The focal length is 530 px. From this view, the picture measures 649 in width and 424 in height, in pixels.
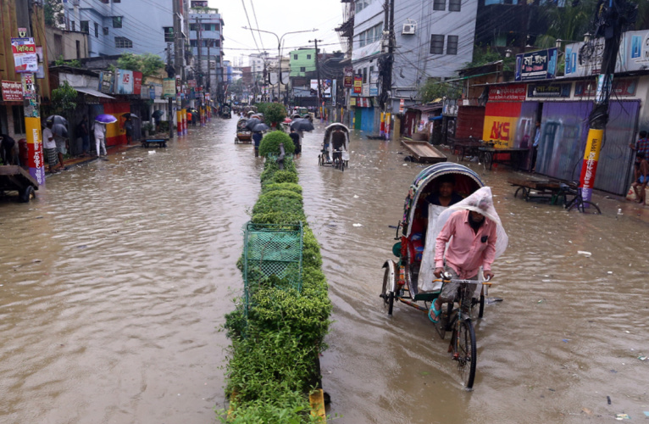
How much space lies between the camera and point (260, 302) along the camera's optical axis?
4.71 meters

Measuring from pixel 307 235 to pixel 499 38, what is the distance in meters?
39.4

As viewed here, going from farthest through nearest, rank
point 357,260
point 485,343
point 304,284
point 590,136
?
point 590,136
point 357,260
point 485,343
point 304,284

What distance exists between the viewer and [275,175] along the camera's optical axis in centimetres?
1163

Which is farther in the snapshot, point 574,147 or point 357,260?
point 574,147

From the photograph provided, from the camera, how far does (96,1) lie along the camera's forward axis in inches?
1929

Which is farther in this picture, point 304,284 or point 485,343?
point 485,343

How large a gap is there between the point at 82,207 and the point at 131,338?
8.41 meters

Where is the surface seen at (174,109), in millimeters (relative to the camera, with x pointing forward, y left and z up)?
(42177, 11938, 8119)

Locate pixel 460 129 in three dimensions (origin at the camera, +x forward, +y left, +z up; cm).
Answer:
(3064, -766, 466)

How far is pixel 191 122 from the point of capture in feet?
187

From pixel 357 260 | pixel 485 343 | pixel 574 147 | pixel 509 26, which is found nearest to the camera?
pixel 485 343

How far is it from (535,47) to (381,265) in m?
30.5

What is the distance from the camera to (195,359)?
5500mm

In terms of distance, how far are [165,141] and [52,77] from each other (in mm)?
10550

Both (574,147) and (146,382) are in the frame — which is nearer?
(146,382)

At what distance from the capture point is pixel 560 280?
8602 millimetres

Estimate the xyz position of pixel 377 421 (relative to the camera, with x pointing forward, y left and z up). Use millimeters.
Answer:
(4574, -456, -1809)

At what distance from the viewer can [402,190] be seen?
17.6 metres

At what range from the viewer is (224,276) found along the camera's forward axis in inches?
323

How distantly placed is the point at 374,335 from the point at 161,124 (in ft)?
120

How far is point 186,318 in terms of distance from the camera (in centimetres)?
655

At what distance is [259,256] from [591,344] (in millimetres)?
3967
